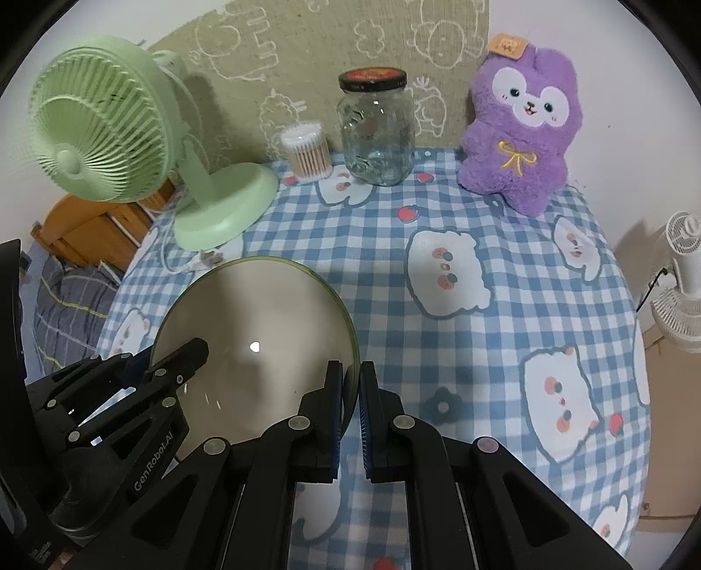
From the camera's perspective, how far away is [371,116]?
228mm

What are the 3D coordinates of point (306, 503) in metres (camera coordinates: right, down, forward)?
(-0.032, 0.154, 0.162)

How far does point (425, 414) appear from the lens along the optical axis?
0.604 feet

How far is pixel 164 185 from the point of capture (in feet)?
1.329

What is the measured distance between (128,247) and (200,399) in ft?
2.445

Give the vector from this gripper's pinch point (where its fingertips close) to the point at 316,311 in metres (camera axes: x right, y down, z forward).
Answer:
(-0.019, -0.031, 0.023)

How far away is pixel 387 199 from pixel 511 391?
0.788ft

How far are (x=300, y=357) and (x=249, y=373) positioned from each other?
0.040 meters

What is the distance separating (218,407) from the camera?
0.150 meters

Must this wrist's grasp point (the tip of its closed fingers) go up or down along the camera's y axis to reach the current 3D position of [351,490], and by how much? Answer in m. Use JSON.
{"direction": "down", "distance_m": 0.103}

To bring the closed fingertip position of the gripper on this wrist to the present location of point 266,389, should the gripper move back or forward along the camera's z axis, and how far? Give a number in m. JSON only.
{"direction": "forward", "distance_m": 0.039}

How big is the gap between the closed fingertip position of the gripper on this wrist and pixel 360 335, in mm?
95

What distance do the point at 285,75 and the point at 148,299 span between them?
13.59 inches

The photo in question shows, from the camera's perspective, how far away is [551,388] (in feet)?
0.560

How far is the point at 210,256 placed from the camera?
29.4 cm

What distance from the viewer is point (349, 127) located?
0.245 metres

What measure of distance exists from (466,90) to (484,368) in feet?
1.088

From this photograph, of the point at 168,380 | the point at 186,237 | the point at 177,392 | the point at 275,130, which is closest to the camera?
the point at 168,380

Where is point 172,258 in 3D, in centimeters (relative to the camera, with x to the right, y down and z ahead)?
(-24.3, -6.0, 31.4)

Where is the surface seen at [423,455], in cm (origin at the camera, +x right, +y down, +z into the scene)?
(2.0, 4.1, 6.2)

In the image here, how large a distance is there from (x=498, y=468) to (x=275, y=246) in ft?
0.930

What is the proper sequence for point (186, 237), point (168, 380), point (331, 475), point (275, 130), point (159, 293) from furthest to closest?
point (275, 130), point (186, 237), point (159, 293), point (168, 380), point (331, 475)

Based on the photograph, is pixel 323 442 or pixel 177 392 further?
pixel 177 392

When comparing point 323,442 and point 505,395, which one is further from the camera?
point 505,395

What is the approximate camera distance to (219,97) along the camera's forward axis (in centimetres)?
27.5

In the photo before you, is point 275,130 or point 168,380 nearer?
point 168,380

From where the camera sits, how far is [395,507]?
153 millimetres
